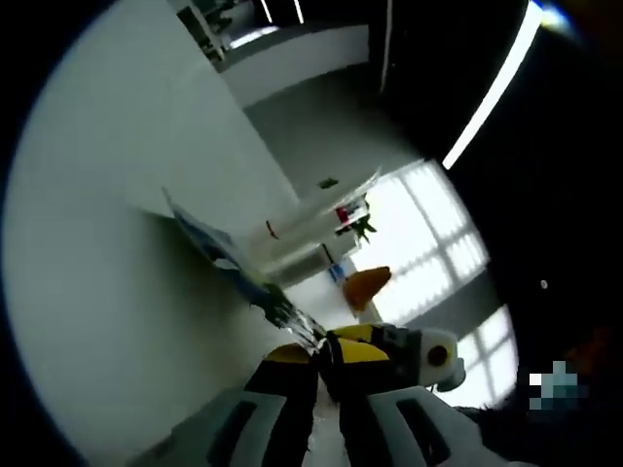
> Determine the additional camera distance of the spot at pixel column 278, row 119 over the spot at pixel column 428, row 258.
2.0 ft
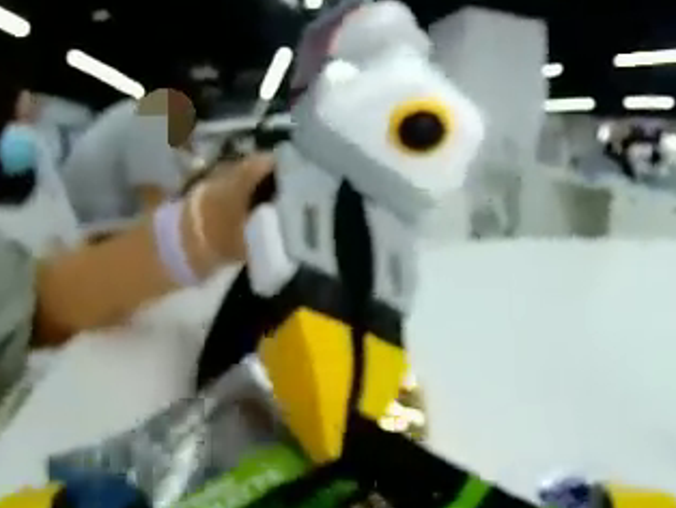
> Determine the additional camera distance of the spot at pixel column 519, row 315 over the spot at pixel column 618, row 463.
0.6 ft
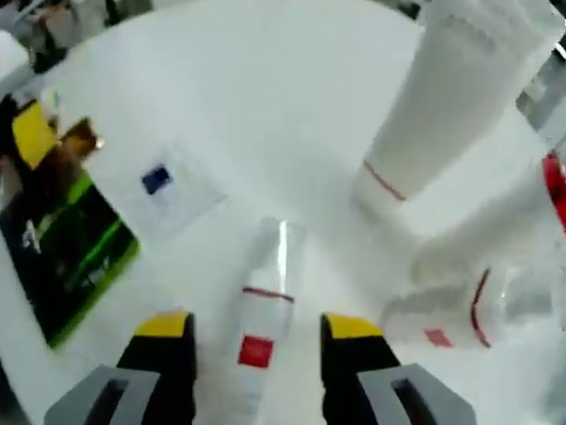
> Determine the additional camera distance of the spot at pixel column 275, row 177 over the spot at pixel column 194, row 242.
0.1 ft
